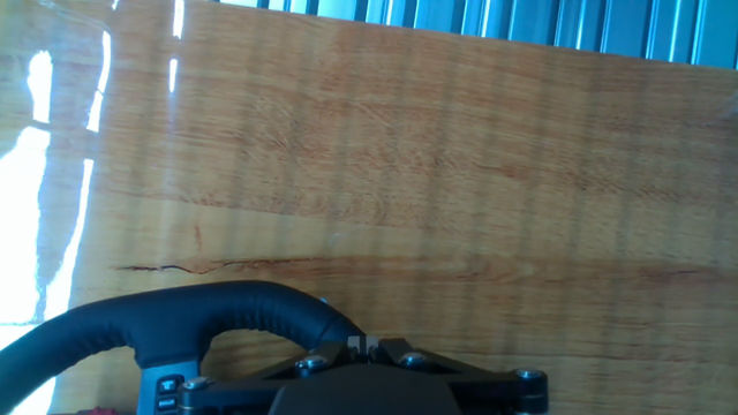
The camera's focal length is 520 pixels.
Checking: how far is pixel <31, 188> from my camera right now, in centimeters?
41.8 cm
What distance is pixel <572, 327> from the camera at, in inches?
17.0 in
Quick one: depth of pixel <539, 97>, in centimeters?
43.3 cm
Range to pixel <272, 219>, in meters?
0.425 m
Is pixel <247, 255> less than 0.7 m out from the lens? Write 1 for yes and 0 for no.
1
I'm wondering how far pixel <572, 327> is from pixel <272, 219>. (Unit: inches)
10.4 in
